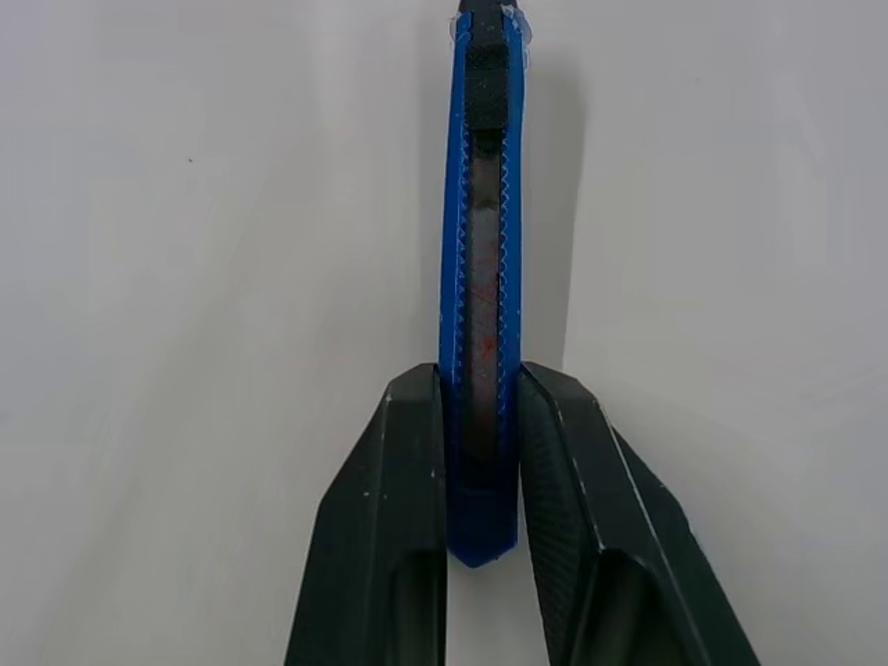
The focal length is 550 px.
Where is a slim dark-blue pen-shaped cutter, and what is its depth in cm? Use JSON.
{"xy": [482, 276], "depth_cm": 9.7}
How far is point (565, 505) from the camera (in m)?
0.065
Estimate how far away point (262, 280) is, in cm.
10.9
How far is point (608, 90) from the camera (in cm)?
11.8
